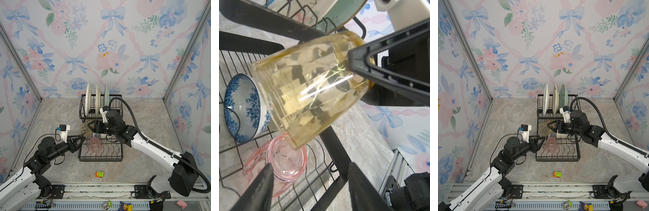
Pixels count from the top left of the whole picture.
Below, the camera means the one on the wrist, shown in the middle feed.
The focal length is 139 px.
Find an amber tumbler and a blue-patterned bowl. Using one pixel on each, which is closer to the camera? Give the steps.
Amber tumbler: at (309, 91), depth ~ 10.6 cm
Blue-patterned bowl: at (242, 109), depth ~ 29.7 cm
Depths: 10.6 < 29.7
Closer to the camera: amber tumbler
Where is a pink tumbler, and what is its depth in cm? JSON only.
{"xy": [286, 156], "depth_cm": 20.3}
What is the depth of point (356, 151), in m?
0.486
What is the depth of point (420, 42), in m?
0.111
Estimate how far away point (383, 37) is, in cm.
10.6
